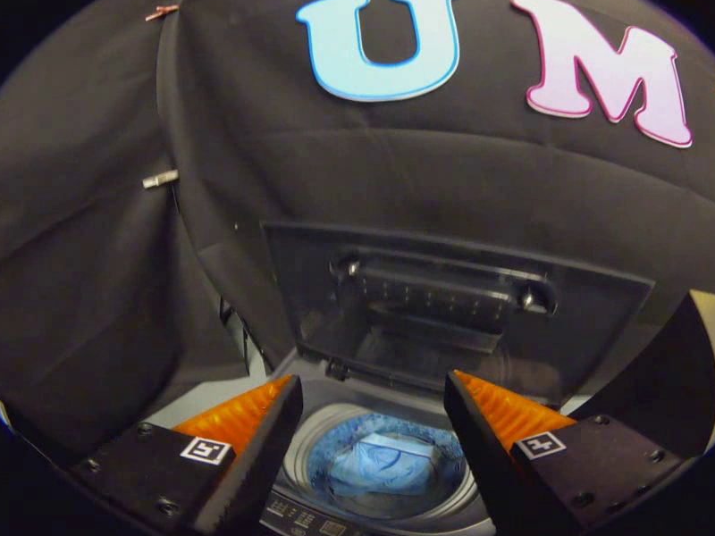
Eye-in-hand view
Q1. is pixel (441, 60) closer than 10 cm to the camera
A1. no

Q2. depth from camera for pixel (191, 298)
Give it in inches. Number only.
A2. 37.2

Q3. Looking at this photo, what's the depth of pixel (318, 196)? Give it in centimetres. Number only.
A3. 63.5

